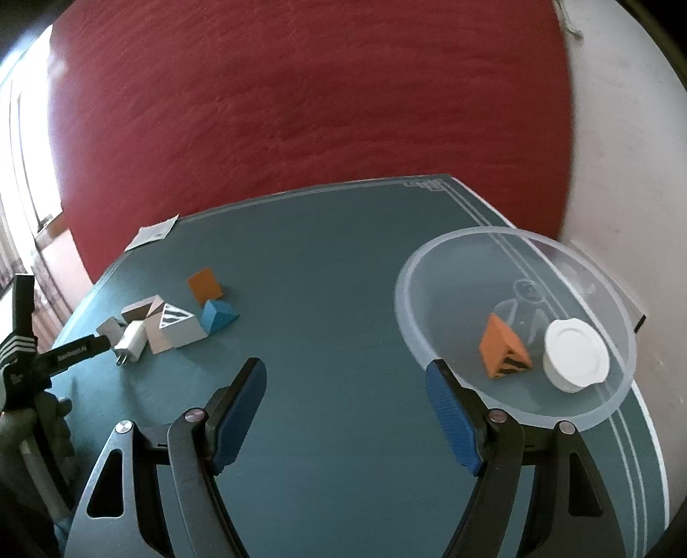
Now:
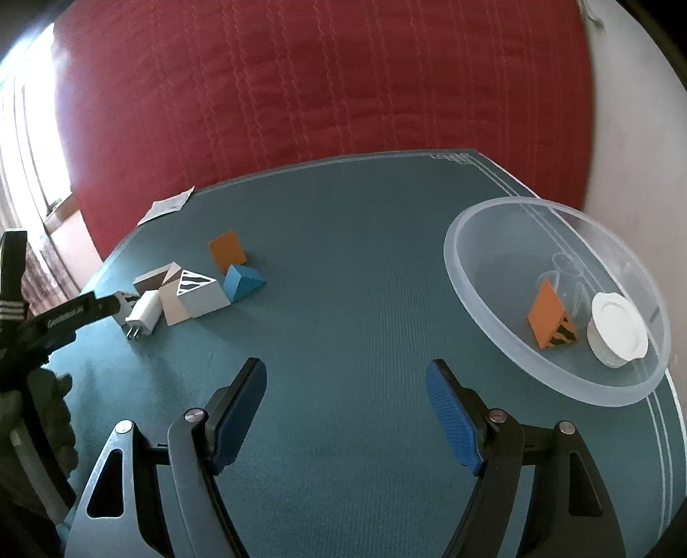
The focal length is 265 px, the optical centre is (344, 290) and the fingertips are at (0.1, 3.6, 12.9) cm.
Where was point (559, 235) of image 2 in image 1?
[526, 262]
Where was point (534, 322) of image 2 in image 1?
[485, 353]
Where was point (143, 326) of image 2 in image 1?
[131, 354]
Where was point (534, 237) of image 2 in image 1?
[498, 265]
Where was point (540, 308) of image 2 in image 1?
[489, 340]
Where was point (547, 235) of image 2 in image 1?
[512, 263]
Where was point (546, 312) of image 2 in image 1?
[494, 344]
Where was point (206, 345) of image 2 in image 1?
[186, 372]
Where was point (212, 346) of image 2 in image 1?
[192, 373]
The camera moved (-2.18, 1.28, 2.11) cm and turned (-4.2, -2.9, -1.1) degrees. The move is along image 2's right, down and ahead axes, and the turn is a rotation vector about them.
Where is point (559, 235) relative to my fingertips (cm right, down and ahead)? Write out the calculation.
In image 1: (526, 262)
Lens distortion: too large to triangulate
Estimated depth ≈ 21.4 cm
Right of the camera ≈ 23.7 cm
Down from the camera ≈ -6.1 cm
Offset = (right, down, depth) - fingertips = (23.7, -6.1, 21.4) - (0.1, 3.6, 12.9) = (23.6, -9.7, 8.5) cm
Between the fingers? no
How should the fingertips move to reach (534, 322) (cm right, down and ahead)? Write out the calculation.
In image 1: (485, 353)
Lens distortion: too large to triangulate
Estimated depth ≈ 15.1 cm
Right of the camera ≈ 13.5 cm
Down from the camera ≈ 2.3 cm
Offset = (right, down, depth) - fingertips = (13.5, 2.3, 15.1) - (0.1, 3.6, 12.9) = (13.4, -1.3, 2.2) cm
Between the fingers? no
